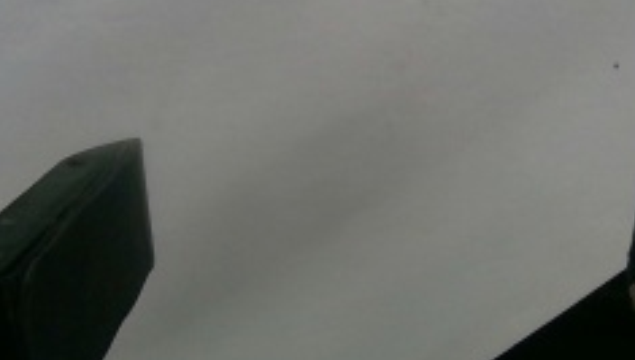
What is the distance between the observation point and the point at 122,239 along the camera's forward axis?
89 mm

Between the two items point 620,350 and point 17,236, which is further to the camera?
point 620,350

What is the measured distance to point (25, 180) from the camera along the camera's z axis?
6.56 inches

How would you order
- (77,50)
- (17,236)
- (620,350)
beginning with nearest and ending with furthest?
(17,236), (77,50), (620,350)

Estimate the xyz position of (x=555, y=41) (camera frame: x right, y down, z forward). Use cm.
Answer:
(7.1, -4.1, 16.9)

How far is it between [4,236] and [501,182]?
14.0 centimetres

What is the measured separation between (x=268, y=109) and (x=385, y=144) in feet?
0.12

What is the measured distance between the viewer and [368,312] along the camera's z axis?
178 millimetres

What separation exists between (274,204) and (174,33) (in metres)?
0.06

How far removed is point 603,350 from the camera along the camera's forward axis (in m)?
0.18

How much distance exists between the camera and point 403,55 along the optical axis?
0.17 metres

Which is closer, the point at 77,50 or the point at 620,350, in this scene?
the point at 77,50

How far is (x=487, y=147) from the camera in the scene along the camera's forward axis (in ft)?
0.57

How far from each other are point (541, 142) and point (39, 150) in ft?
0.48

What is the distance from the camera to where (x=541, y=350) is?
18.3 cm

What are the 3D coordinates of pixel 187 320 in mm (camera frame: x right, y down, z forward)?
(-38, 41, 176)

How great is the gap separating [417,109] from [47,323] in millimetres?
124

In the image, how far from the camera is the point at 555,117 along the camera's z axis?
0.17 meters

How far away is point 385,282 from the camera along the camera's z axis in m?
0.18

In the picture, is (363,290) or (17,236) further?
(363,290)

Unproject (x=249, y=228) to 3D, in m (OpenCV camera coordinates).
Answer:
(-0.019, 0.014, 0.173)

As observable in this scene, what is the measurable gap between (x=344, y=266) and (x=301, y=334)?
0.078 feet

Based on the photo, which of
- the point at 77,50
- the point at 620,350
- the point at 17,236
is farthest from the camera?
the point at 620,350
